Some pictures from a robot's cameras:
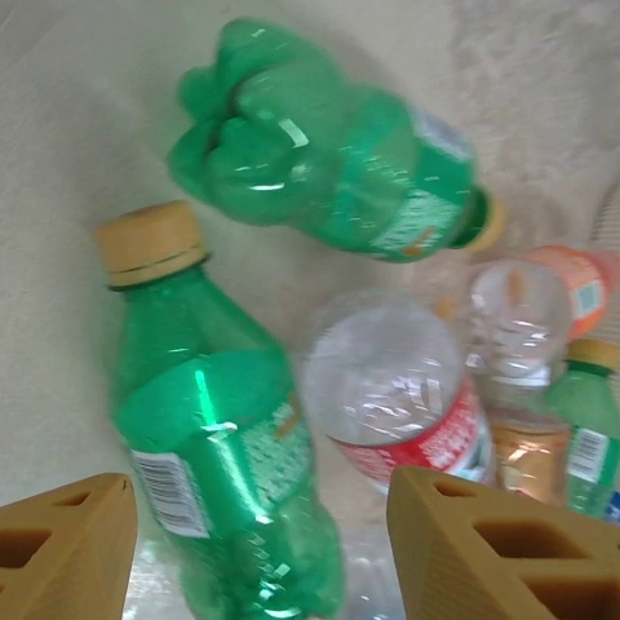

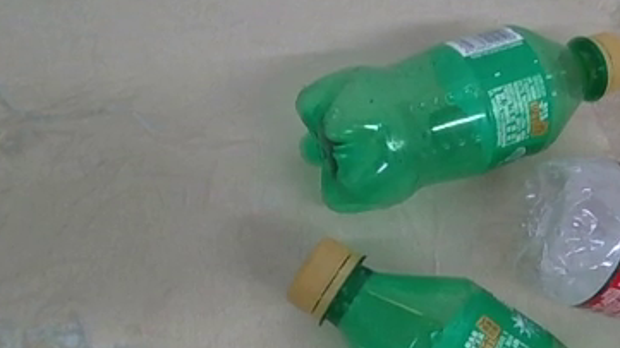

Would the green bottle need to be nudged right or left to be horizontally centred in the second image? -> left
